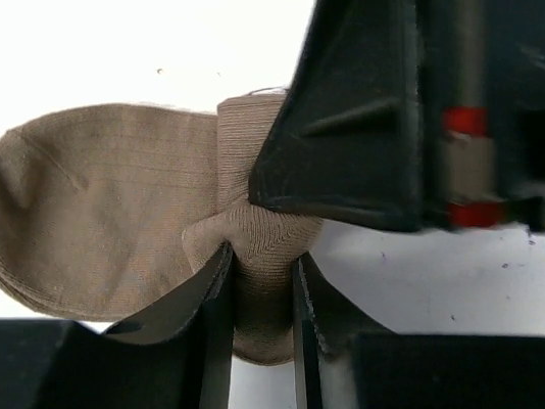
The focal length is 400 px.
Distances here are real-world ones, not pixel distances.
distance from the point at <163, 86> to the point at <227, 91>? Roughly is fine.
27 mm
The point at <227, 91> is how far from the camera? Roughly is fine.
168 mm
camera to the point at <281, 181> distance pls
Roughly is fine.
119 mm
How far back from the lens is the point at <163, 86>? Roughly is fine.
169 mm
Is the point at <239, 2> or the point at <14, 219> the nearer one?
The point at <14, 219>
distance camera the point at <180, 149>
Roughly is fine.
166 mm
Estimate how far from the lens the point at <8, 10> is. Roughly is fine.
173 mm
